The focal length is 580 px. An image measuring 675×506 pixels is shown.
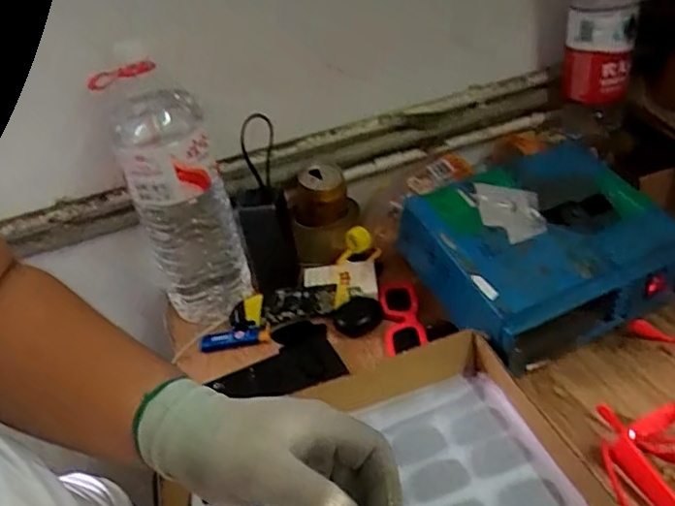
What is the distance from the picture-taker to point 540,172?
0.63 metres

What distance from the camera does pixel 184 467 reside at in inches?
12.55

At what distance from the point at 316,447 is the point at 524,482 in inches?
8.91

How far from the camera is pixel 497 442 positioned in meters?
0.50

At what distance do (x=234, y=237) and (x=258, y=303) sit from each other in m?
0.10

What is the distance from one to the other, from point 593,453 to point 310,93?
773mm

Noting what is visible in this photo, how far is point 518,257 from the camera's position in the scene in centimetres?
56.8

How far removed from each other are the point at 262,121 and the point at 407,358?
0.30 m

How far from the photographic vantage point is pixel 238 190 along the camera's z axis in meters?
0.71

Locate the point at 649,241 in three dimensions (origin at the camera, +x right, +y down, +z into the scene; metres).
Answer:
(0.313, -0.011, 0.584)

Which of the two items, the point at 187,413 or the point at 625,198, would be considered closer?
the point at 187,413

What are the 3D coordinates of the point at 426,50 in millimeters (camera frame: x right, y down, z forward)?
(120, -273, 786)

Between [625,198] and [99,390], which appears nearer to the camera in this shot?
[99,390]

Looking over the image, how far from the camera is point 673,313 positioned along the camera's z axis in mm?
619

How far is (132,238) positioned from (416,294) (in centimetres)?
38.6

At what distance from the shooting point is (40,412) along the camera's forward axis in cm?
39.4

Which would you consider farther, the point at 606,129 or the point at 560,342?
the point at 606,129

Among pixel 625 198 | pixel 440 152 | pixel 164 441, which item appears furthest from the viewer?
pixel 440 152

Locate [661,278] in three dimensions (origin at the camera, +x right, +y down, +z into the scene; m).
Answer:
(0.333, 0.026, 0.599)

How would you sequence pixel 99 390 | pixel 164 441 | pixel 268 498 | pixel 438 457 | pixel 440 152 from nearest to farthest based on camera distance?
1. pixel 268 498
2. pixel 164 441
3. pixel 99 390
4. pixel 438 457
5. pixel 440 152

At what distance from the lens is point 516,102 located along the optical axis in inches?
32.51

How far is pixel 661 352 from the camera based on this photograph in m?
0.59

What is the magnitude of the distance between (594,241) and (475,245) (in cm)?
11.0
